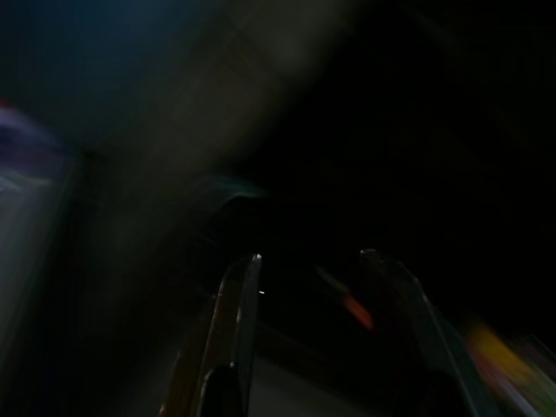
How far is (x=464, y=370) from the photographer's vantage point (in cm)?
6.7

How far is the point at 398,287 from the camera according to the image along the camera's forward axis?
8.5 cm

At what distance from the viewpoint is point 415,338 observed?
0.072m

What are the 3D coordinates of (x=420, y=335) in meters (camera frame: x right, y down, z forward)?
(0.029, 0.027, 0.072)

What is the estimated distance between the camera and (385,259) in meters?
0.101

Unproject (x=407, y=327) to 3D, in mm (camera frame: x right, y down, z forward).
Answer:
(28, 26, 76)

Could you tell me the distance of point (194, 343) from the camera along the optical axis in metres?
0.072

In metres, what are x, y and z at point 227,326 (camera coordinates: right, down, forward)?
(-0.011, 0.025, 0.074)

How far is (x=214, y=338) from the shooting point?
0.071m

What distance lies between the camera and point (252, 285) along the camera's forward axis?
3.51 inches

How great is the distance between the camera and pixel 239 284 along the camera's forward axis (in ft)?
0.284

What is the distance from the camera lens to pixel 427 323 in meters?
0.075
